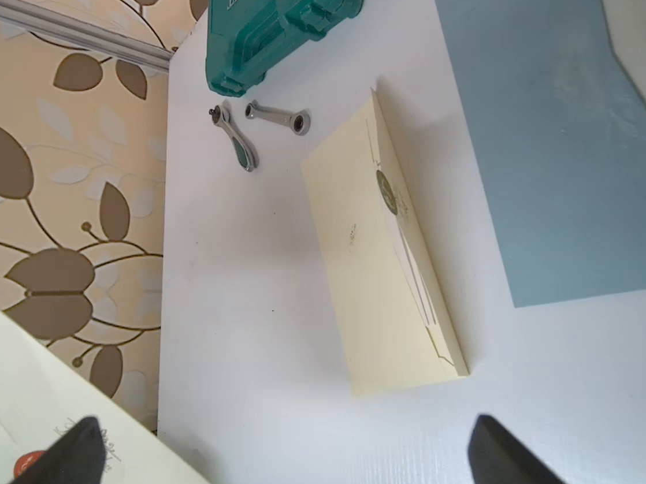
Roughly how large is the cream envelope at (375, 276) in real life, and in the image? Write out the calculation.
Physical span: about 21.4 cm
Edges: (329, 137), (412, 386)
Span in the image = sqrt((412 - 329)^2 + (386 - 137)^2) = 262 px
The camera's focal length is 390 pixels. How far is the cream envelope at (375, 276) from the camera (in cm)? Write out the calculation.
Distance from the camera = focal length * physical span / span in the image = 390 * 21.4 / 262 = 31.9 cm
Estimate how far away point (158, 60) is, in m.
0.836
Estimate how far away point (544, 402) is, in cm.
21.5
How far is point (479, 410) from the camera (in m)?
0.244
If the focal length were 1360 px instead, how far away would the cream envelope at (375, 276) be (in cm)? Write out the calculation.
Distance from the camera = focal length * physical span / span in the image = 1360 * 21.4 / 262 = 111.1 cm
